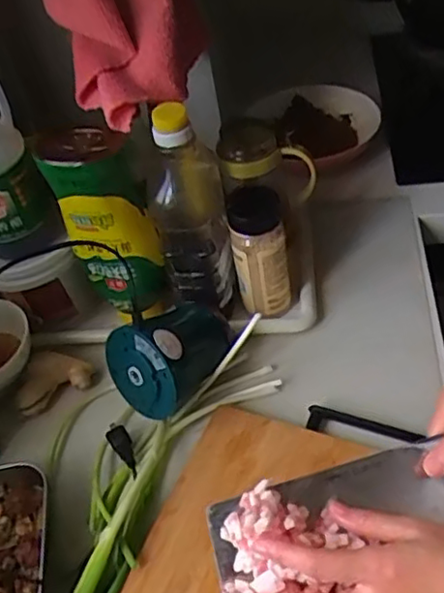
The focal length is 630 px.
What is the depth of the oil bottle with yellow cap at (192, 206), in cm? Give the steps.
Opposite edges: (172, 101), (200, 303)
True size ≈ 21.9 cm
Size in pixels = √((200 - 172)² + (303 - 101)²) = 204 px
Depth = focal length × true size / size in pixels = 630 × 21.9 / 204 = 67.6 cm
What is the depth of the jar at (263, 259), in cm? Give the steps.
Opposite edges: (250, 185), (269, 317)
True size ≈ 14.6 cm
Size in pixels = √((269 - 250)² + (317 - 185)²) = 133 px
Depth = focal length × true size / size in pixels = 630 × 14.6 / 133 = 69.2 cm
